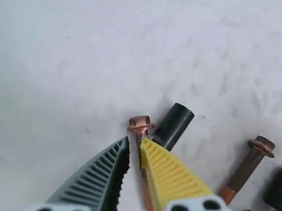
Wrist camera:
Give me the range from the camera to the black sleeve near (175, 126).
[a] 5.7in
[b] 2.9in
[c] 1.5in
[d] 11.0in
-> [a]
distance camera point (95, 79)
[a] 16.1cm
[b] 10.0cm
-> [a]
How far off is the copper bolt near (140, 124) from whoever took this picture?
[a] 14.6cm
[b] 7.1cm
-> [a]
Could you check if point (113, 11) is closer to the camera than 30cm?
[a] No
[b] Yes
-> [b]
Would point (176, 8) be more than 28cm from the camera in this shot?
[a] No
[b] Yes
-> [a]
